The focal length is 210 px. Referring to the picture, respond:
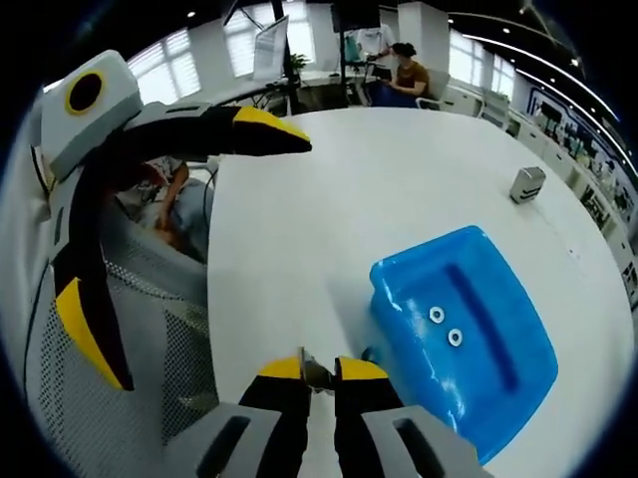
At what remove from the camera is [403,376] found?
0.135 m

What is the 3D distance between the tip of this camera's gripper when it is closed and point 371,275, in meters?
0.057

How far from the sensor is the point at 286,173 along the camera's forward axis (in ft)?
1.017

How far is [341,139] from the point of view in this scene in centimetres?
37.9

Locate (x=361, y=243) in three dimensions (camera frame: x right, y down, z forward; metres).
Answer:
(0.041, -0.012, 0.217)

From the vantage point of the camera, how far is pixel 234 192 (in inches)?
11.46

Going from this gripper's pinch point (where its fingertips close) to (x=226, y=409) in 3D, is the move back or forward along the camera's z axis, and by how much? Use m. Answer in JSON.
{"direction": "back", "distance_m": 0.077}

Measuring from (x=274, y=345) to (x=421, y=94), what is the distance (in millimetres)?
2024

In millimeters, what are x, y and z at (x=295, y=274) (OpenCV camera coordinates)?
(-25, 19, 199)

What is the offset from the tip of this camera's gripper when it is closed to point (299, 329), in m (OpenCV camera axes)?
(-0.022, 0.000, 0.041)

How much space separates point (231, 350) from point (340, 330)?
95 mm

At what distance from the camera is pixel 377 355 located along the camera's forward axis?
0.150 m

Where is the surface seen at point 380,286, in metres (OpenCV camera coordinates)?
(0.037, 0.020, 0.128)

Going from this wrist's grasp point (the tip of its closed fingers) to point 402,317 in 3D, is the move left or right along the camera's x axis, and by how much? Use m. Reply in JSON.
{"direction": "right", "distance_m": 0.044}

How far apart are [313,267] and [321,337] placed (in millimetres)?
68

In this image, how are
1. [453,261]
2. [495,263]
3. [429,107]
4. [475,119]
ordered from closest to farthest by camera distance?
[495,263] → [453,261] → [475,119] → [429,107]

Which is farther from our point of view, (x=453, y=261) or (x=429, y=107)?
(x=429, y=107)

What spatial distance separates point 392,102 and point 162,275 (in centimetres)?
192.1

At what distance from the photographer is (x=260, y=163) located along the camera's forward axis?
33.9cm

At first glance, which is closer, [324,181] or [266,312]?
[266,312]

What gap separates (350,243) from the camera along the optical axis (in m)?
0.218

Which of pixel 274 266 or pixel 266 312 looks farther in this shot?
pixel 274 266

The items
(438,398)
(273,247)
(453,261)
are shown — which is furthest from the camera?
(273,247)

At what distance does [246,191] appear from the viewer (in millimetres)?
289

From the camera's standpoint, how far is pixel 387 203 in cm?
25.3

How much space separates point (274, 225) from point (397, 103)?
1.806m

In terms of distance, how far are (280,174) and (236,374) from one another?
11.00 inches
